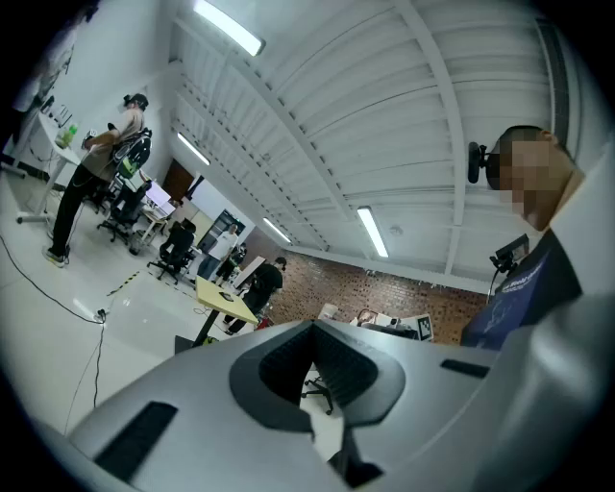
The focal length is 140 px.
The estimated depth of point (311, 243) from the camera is 5.15 meters.
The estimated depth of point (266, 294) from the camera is 2.40 meters.
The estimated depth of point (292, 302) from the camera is 4.13 meters.
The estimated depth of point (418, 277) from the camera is 2.50 meters.
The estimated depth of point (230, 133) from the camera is 2.37 meters.
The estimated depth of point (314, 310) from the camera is 3.50 meters.
